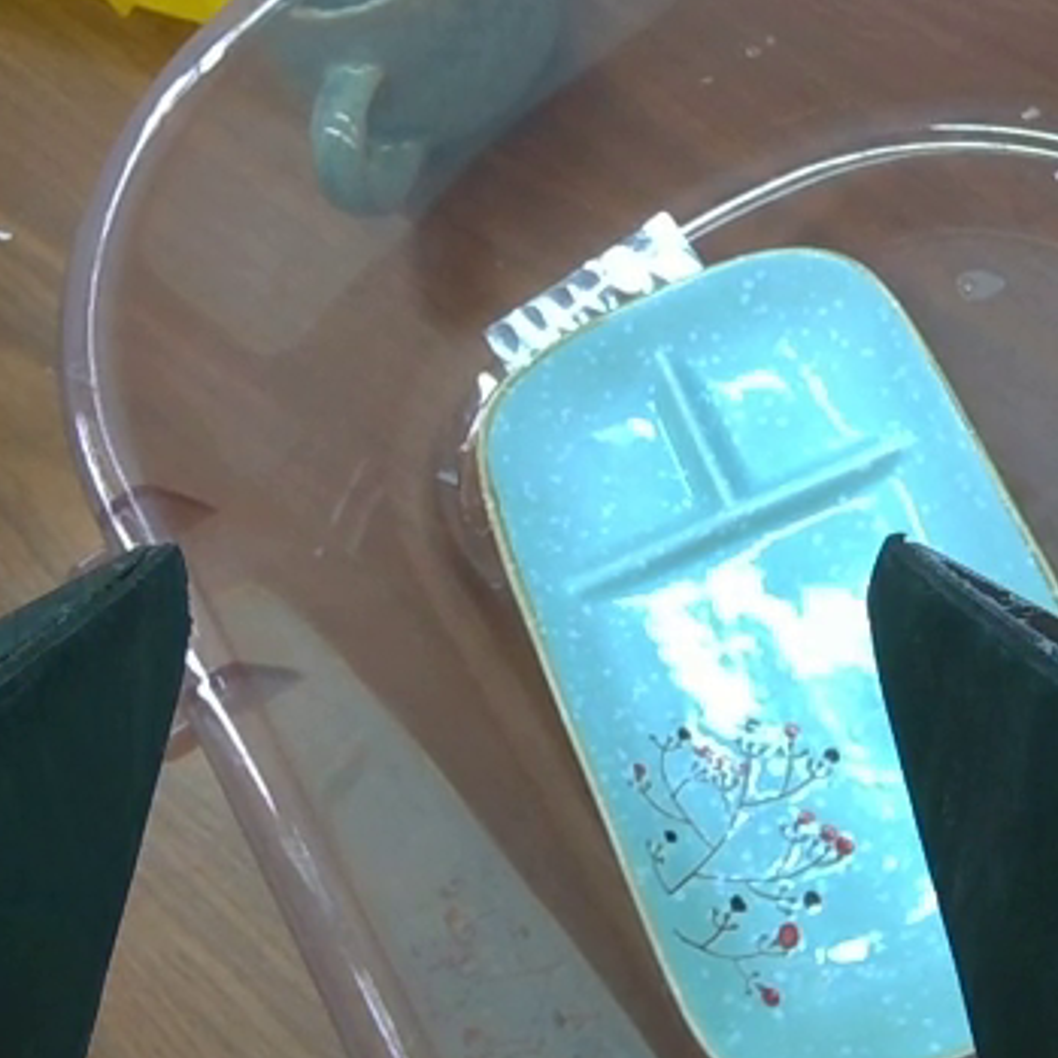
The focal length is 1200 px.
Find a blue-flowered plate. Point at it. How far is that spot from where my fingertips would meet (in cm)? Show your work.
Where the fingertips would meet: at (525, 568), depth: about 14.9 cm
Blue-flowered plate: at (704, 465), depth: about 36.0 cm
Forward = object depth - fingertip depth = 36.0 - 14.9 = 21.1 cm
Right of the fingertips: about 5.2 cm
Down from the fingertips: about -0.6 cm
Distance = sqrt(forward^2 + right^2 + down^2) = sqrt(21.1^2 + 5.2^2 + (-0.6)^2) = 21.7 cm
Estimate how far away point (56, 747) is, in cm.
10.9
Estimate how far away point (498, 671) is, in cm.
37.1
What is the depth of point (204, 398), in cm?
27.6
